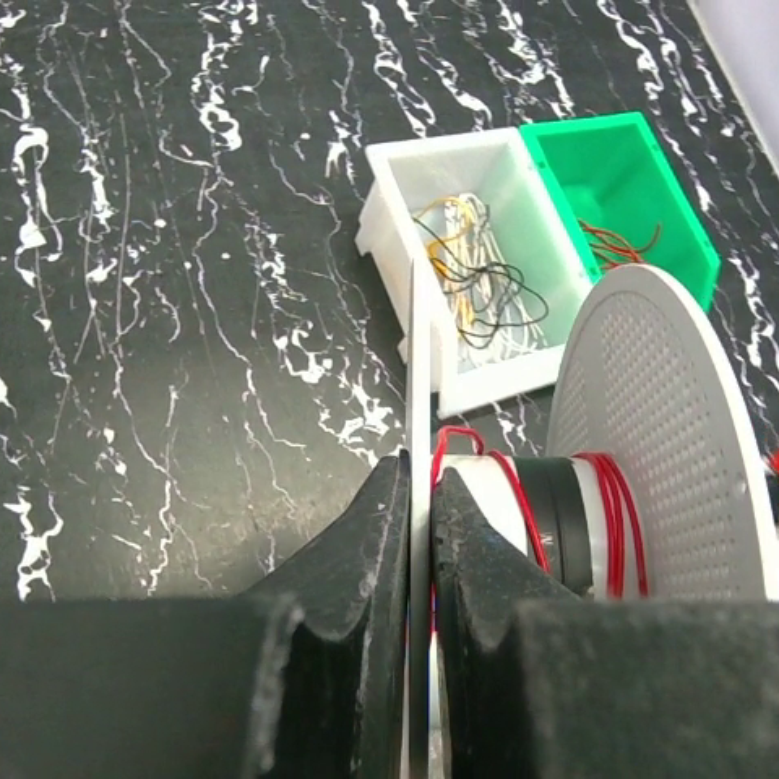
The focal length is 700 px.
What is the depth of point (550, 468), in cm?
19.7
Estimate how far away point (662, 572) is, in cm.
17.0
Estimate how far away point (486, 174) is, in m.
0.529
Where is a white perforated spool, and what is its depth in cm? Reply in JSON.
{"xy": [646, 398], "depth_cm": 18.4}
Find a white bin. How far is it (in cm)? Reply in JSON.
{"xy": [426, 169], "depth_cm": 49.3}
